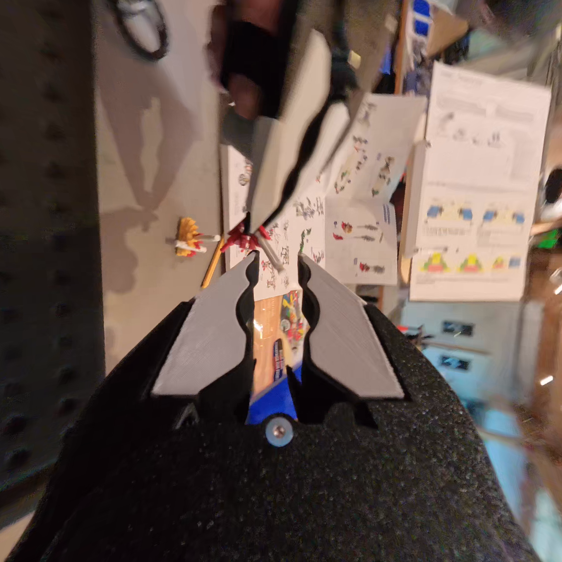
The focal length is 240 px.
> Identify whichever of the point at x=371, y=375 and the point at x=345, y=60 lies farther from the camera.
The point at x=345, y=60.
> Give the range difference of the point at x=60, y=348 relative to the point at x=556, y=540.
-372.2 cm.
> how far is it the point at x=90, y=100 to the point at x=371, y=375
23.2 cm.
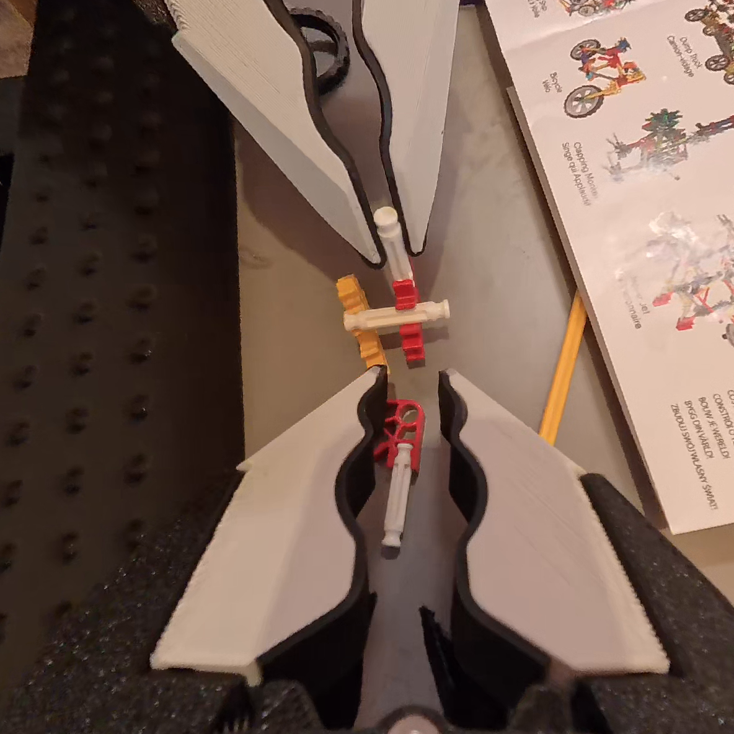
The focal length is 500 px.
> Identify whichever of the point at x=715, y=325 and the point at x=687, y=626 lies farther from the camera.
The point at x=715, y=325.
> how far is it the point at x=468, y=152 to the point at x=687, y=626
19.2 cm.
